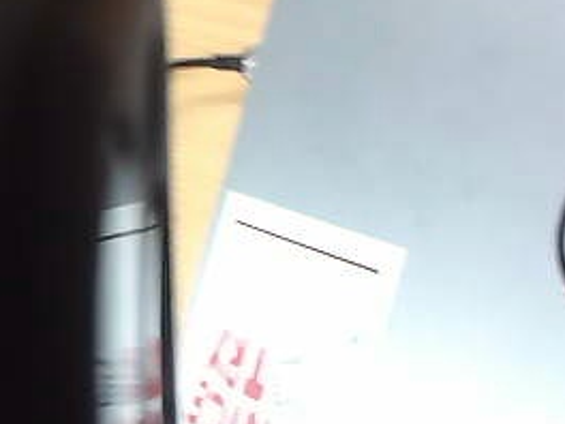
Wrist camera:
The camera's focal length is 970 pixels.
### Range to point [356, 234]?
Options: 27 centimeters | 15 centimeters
27 centimeters

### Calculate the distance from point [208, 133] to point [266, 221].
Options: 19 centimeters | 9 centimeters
9 centimeters

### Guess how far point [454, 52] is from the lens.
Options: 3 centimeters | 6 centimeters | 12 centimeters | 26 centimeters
26 centimeters

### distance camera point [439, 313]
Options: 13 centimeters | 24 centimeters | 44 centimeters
24 centimeters

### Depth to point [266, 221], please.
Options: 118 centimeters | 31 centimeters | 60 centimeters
31 centimeters

